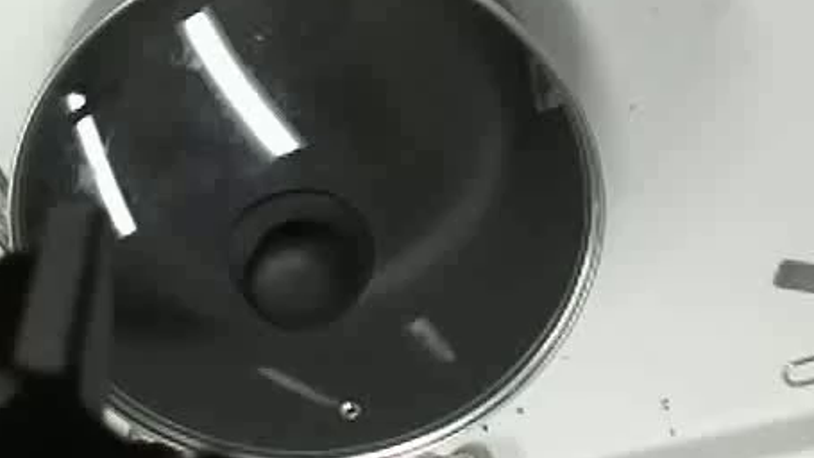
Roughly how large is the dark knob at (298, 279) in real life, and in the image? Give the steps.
Real span ≈ 4.5 cm
Edge pixels: (266, 320), (339, 229)
Span in pixels = √((339 − 266)² + (320 − 229)²) = 117 px
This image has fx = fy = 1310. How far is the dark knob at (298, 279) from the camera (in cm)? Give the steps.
Depth = focal length × real span ÷ span in pixels = 1310 × 4.5 ÷ 117 = 50.4 cm
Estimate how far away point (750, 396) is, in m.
0.713
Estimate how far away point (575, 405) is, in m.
0.724
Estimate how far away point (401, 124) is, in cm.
59.1
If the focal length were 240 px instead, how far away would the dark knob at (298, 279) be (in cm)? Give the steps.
Depth = focal length × real span ÷ span in pixels = 240 × 4.5 ÷ 117 = 9.2 cm
